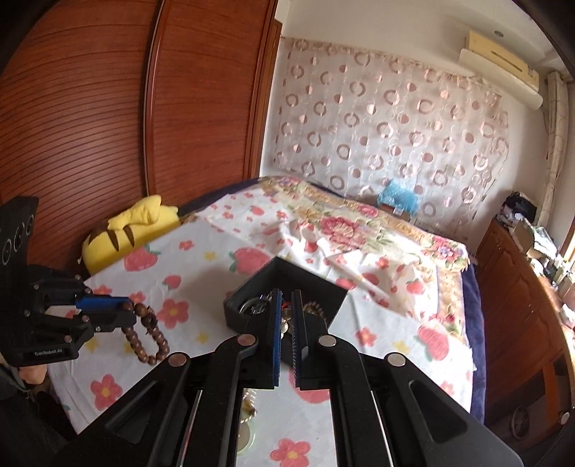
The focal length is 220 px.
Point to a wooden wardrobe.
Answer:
(107, 119)

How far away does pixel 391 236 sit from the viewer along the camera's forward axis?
115.3 centimetres

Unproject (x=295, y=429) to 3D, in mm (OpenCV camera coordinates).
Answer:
(11, 217, 187)

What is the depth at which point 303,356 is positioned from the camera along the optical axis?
0.243ft

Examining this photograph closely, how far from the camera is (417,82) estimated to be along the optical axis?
1277mm

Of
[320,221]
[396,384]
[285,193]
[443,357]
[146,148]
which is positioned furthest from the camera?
[285,193]

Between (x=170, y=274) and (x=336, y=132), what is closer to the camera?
(x=170, y=274)

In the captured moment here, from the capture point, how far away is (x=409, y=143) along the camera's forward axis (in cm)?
160.3

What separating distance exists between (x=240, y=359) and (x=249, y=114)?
1392 millimetres

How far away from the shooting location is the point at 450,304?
29.73 inches

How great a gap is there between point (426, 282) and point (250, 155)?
1262 mm

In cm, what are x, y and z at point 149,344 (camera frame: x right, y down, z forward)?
(-19.3, 14.4, 24.4)

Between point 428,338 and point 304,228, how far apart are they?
2.600ft

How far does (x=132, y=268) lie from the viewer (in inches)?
13.84

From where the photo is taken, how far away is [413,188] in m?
1.76

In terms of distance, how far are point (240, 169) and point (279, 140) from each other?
106.1 cm

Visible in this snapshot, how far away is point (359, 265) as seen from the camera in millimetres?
894

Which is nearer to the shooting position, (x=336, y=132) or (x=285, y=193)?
(x=285, y=193)
